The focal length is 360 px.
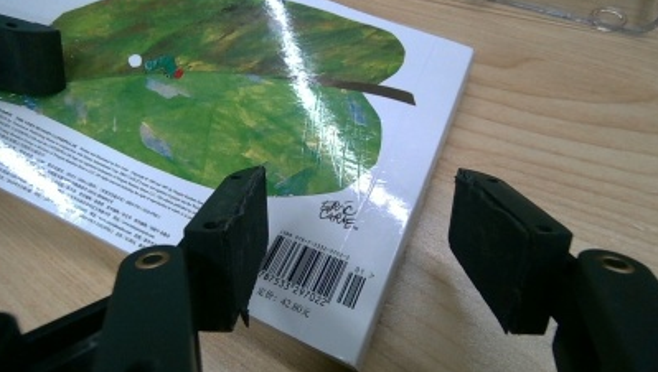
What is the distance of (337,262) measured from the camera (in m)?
0.099

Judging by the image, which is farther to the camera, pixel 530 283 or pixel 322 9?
pixel 322 9

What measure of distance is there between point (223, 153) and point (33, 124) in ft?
0.258

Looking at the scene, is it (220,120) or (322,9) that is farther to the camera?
(322,9)

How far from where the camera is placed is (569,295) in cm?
6.6

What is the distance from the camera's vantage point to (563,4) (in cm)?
18.3

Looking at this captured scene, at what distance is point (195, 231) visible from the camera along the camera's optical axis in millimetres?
67

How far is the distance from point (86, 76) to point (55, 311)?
0.089m

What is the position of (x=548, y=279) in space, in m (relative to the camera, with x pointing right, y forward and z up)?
(0.043, 0.069, -0.018)

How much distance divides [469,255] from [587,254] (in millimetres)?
27

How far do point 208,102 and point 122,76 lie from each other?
38mm

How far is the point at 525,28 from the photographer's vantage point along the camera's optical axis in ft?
0.579

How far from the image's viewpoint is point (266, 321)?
103mm

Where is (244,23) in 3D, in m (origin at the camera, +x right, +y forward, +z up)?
(-0.036, 0.154, 0.070)

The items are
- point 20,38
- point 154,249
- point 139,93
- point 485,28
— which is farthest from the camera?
point 485,28

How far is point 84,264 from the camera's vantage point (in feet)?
0.431

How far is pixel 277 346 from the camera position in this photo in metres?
0.110

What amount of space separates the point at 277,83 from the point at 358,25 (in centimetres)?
4.5

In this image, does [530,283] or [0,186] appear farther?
[0,186]

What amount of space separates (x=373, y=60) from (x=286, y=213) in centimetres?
7.5

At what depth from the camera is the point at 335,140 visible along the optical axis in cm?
12.9

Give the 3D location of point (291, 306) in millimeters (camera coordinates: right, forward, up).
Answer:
(-11, 102, -35)

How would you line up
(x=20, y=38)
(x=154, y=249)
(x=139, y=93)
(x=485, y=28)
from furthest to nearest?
(x=485, y=28) > (x=139, y=93) > (x=20, y=38) > (x=154, y=249)
